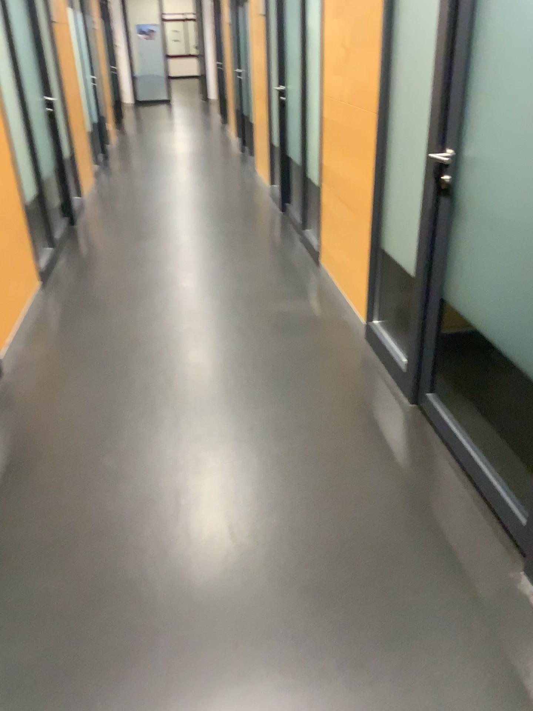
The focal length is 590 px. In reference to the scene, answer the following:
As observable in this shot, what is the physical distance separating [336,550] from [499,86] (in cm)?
141

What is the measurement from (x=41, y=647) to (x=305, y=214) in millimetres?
3259

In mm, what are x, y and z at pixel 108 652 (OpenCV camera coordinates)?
(-404, 785, 1519)

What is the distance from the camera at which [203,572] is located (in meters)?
1.74

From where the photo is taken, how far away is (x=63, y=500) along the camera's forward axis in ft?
6.68

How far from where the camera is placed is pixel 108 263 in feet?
13.7

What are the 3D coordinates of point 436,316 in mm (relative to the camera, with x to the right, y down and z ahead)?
(645, -118, 2232)

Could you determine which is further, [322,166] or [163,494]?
[322,166]

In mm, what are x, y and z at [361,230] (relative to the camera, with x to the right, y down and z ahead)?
(468, -573, 2887)

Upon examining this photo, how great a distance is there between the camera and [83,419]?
248 cm

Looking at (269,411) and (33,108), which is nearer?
(269,411)

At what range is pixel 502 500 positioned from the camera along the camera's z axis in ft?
6.11

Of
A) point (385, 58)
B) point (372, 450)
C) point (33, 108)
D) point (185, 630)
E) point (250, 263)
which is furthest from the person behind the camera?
point (33, 108)

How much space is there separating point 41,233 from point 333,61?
8.94ft

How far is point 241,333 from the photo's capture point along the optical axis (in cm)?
316

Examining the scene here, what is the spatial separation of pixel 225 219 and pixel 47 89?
1.72 metres

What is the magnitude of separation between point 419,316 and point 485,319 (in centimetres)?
44

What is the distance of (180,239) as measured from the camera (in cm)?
459

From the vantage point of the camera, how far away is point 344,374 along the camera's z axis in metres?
2.75

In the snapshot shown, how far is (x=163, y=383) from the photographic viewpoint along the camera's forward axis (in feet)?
8.95

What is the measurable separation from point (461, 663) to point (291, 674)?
1.38ft

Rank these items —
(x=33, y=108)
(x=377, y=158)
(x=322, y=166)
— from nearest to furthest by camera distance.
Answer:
(x=377, y=158) → (x=322, y=166) → (x=33, y=108)

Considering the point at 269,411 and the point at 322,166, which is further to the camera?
the point at 322,166
